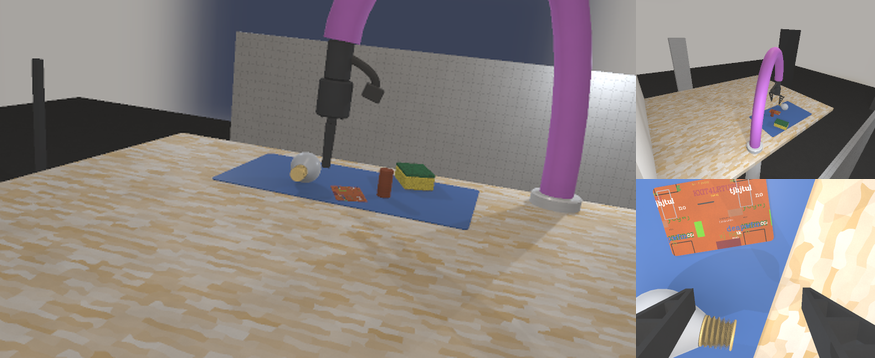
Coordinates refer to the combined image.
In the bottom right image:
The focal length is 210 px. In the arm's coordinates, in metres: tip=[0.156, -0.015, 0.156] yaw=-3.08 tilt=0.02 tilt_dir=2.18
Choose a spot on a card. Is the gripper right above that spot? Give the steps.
Card: at (715, 212)
Going straight down, the gripper lands at: (750, 267)
Error right in the picture: about -0.027 m
Error up in the picture: about 0.046 m
Picture right, in the arm's axes = (cos(yaw), sin(yaw)) = (cos(-3.08), sin(-3.08)) = (-0.998, -0.062)
Picture up, in the arm's axes = (-sin(yaw), cos(yaw)) = (0.062, -0.998)
Move = error right * picture right + error up * picture up = -0.027 * (-0.998, -0.062) + 0.046 * (0.062, -0.998) = (0.030, -0.044) m
Goal = tip + move = (0.156, -0.015) + (0.030, -0.044) = (0.186, -0.059) m
Length of the move = sqrt(0.030^2 + (-0.044)^2) = 0.053 m
Lined up (within 0.02 m)? 0.053 >= 0.02, so no
